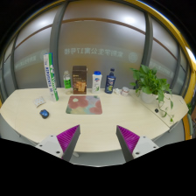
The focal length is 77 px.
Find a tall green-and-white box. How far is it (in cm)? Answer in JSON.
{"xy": [50, 75], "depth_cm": 43.0}
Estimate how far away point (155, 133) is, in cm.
39.0
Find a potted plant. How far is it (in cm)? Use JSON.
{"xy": [150, 83], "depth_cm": 54.6}
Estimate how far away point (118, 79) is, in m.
0.857
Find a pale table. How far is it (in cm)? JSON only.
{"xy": [96, 127], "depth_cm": 43.1}
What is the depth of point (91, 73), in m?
0.794
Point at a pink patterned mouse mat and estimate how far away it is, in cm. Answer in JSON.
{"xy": [84, 105], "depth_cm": 56.7}
